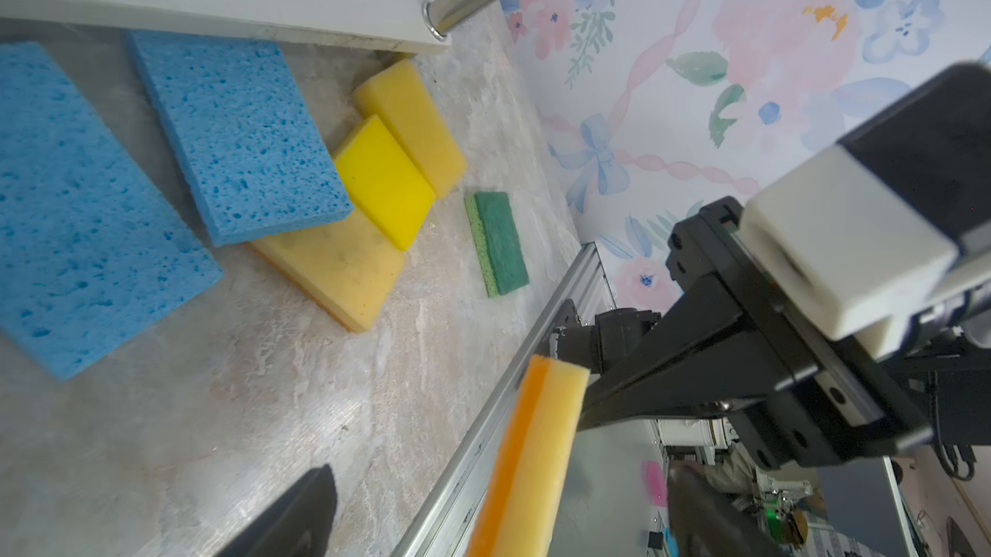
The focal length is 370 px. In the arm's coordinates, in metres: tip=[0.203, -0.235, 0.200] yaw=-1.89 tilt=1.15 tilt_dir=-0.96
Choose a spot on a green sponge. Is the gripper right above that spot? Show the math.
Green sponge: pixel (503, 269)
Going straight down, the gripper lands at: (208, 455)
Gap right in the picture ≈ 0.251 m
Gap up in the picture ≈ 0.171 m
Picture right, in the arm's axes = (cos(yaw), sin(yaw)) = (cos(-1.89), sin(-1.89)) = (-0.314, -0.949)
Picture up, in the arm's axes = (-sin(yaw), cos(yaw)) = (0.949, -0.314)
Move = gap right × picture right + gap up × picture up = 0.251 × (-0.314, -0.949) + 0.171 × (0.949, -0.314) = (0.083, -0.292) m
Target = tip + move = (0.203, -0.235) + (0.083, -0.292) = (0.286, -0.527) m
Distance to move = √(0.083² + (-0.292)²) = 0.304 m
Lined up (within 0.02 m)? 0.304 ≥ 0.02, so no
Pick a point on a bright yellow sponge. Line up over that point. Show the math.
Bright yellow sponge: pixel (388, 188)
Going straight down, the gripper lands at: (208, 455)
Gap right in the picture ≈ 0.075 m
Gap up in the picture ≈ 0.182 m
Picture right, in the arm's axes = (cos(yaw), sin(yaw)) = (cos(-1.89), sin(-1.89)) = (-0.314, -0.949)
Picture up, in the arm's axes = (-sin(yaw), cos(yaw)) = (0.949, -0.314)
Move = gap right × picture right + gap up × picture up = 0.075 × (-0.314, -0.949) + 0.182 × (0.949, -0.314) = (0.149, -0.128) m
Target = tip + move = (0.203, -0.235) + (0.149, -0.128) = (0.352, -0.363) m
Distance to move = √(0.149² + (-0.128)²) = 0.196 m
Lined up already (within 0.02 m)? 0.196 ≥ 0.02, so no
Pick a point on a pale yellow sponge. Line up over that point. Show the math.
Pale yellow sponge: pixel (392, 96)
Going straight down, the gripper lands at: (208, 455)
Gap right in the picture ≈ 0.067 m
Gap up in the picture ≈ 0.265 m
Picture right, in the arm's axes = (cos(yaw), sin(yaw)) = (cos(-1.89), sin(-1.89)) = (-0.314, -0.949)
Picture up, in the arm's axes = (-sin(yaw), cos(yaw)) = (0.949, -0.314)
Move = gap right × picture right + gap up × picture up = 0.067 × (-0.314, -0.949) + 0.265 × (0.949, -0.314) = (0.230, -0.147) m
Target = tip + move = (0.203, -0.235) + (0.230, -0.147) = (0.433, -0.382) m
Distance to move = √(0.230² + (-0.147)²) = 0.273 m
Lined up already (within 0.02 m)? 0.273 ≥ 0.02, so no
